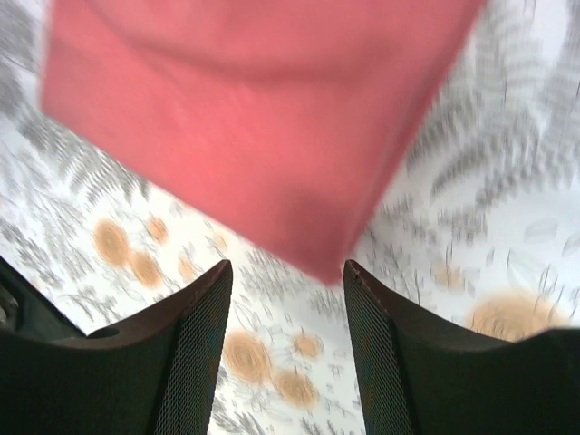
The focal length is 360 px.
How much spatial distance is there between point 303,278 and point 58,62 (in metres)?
0.247

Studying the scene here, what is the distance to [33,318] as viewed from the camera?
382 millimetres

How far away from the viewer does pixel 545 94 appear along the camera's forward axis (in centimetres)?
15.1

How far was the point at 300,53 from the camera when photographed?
0.185m

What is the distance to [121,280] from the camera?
300 millimetres

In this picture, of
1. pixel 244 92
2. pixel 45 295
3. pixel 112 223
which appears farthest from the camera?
pixel 45 295

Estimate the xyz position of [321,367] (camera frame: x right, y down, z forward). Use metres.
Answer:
(0.020, 0.096, 0.234)

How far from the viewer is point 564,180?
156 millimetres

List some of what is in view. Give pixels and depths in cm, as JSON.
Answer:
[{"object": "shirt", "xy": [263, 118], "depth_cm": 20.2}]

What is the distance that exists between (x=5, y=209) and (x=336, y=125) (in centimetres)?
35.3

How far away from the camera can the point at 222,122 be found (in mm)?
211

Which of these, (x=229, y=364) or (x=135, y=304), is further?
(x=135, y=304)

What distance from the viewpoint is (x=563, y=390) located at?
0.033 m

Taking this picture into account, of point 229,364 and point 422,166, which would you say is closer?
point 422,166

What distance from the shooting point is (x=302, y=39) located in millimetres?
182

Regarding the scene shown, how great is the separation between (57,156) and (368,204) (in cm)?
26.6

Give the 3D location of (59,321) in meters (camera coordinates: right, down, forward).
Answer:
(-0.236, 0.102, 0.361)

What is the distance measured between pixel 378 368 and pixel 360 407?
16.4 cm
